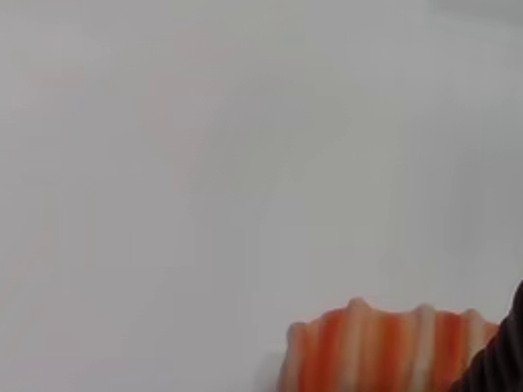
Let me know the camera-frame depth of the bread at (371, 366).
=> About 41.1 centimetres.
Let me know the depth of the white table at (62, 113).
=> About 55.2 centimetres.
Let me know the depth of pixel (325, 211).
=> About 51.6 centimetres.
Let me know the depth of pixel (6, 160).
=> About 53.3 centimetres.
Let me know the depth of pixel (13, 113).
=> About 55.2 centimetres.
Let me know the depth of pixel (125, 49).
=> About 58.0 centimetres.
